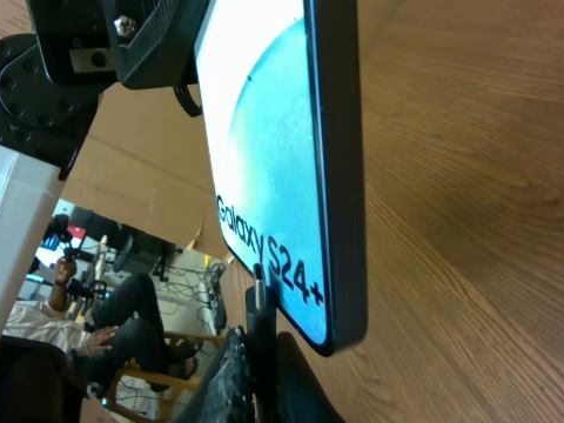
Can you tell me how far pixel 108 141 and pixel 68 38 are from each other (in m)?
0.681

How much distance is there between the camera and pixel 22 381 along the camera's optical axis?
0.286 metres

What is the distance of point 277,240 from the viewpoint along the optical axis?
77 mm

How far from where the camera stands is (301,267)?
6.9 cm

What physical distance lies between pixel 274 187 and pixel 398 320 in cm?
45.5

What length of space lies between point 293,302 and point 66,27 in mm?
143

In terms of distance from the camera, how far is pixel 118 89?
28.72 inches

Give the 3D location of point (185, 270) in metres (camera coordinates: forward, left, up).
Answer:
(4.048, 1.034, -0.632)

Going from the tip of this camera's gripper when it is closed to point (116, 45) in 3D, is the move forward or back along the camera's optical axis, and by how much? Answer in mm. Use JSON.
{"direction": "forward", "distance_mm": 32}

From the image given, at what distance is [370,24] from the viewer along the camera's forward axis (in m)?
0.810

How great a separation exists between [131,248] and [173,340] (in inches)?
82.69

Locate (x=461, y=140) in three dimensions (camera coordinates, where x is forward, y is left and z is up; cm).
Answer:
(50.9, -23.7, 9.4)

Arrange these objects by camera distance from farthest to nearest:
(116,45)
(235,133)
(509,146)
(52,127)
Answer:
(509,146)
(52,127)
(116,45)
(235,133)

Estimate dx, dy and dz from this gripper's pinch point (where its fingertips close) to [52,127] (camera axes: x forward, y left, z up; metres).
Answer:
(0.115, 0.126, 0.082)

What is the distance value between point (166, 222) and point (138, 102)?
0.917 ft

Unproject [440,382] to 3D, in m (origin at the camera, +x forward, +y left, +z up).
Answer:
(0.409, -0.168, -0.182)

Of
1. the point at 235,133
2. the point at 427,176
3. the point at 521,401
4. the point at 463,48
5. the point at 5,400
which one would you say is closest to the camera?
the point at 235,133

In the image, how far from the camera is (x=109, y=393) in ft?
6.341

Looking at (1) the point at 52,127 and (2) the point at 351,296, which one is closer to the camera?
(2) the point at 351,296

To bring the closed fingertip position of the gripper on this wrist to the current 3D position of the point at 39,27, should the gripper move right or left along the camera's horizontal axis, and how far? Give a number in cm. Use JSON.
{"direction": "left", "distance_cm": 9.0}

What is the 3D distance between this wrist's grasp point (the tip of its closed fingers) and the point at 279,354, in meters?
0.018

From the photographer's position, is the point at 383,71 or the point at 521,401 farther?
the point at 383,71

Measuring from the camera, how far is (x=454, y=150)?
511mm

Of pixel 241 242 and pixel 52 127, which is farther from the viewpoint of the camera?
pixel 52 127

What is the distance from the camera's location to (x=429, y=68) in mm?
613

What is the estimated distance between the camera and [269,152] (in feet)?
0.237

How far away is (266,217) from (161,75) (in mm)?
80
